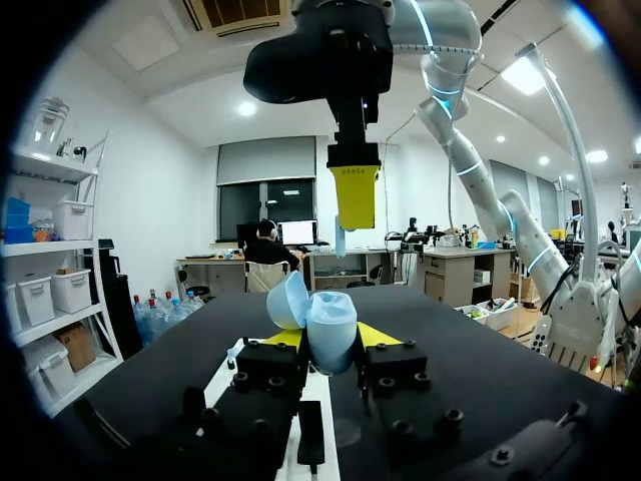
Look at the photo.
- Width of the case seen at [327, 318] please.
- roughly 2.4 centimeters
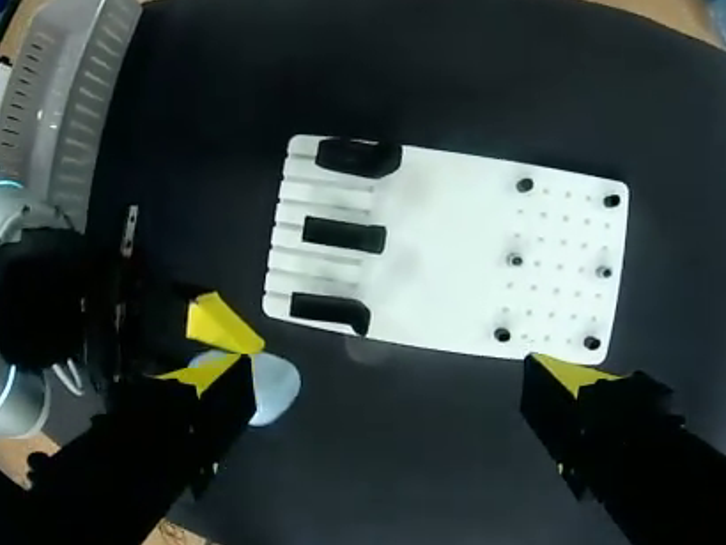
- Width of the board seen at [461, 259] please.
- roughly 15.6 centimeters
